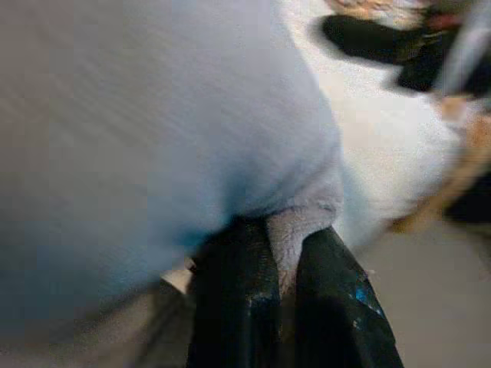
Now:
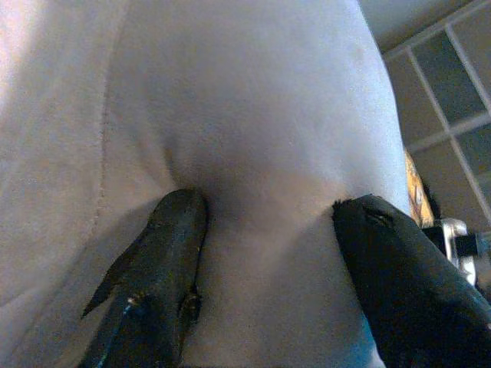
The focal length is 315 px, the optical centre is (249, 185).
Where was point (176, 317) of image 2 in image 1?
on the gripper
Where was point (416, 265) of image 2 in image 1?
on the gripper
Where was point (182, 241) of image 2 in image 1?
on the gripper
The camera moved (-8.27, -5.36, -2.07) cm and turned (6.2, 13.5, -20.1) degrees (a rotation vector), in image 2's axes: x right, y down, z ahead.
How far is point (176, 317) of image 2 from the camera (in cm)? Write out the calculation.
Same point in image 1: it moves with the camera, so can't triangulate
Estimated depth ≈ 7.0 cm
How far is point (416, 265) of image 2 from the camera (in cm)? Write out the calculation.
Same point in image 1: it moves with the camera, so can't triangulate
Estimated depth ≈ 6.4 cm
